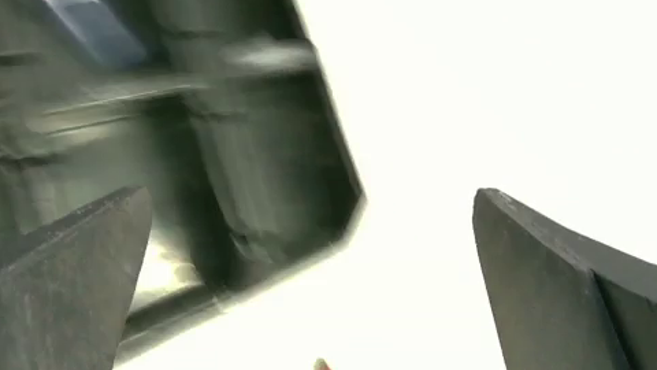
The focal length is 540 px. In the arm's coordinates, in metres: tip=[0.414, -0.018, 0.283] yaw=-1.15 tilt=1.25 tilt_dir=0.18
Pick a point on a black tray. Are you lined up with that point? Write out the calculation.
Black tray: pixel (247, 171)
Going straight down, the gripper lands at: (84, 256)
Offset right in the image ≈ 0.089 m
Offset up in the image ≈ 0.059 m
Image right, in the arm's axes = (cos(yaw), sin(yaw)) = (cos(-1.15), sin(-1.15)) = (0.408, -0.913)
Image up, in the arm's axes = (-sin(yaw), cos(yaw)) = (0.913, 0.408)
Move = offset right × image right + offset up × image up = 0.089 × (0.408, -0.913) + 0.059 × (0.913, 0.408) = (0.090, -0.057) m
Goal = tip + move = (0.414, -0.018) + (0.090, -0.057) = (0.504, -0.075) m
Distance to move = √(0.090² + (-0.057)²) = 0.107 m
Lined up (within 0.02 m)? 0.107 ≥ 0.02, so no
